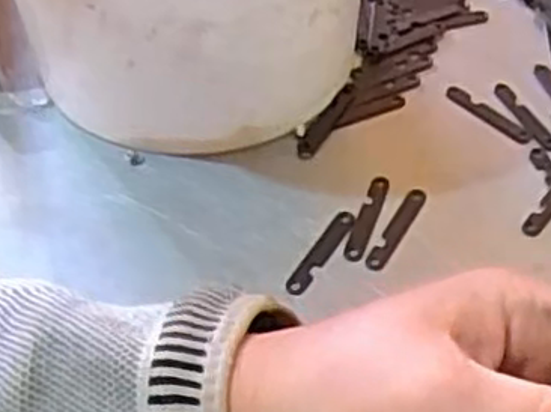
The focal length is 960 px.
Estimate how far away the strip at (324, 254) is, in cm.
41.9
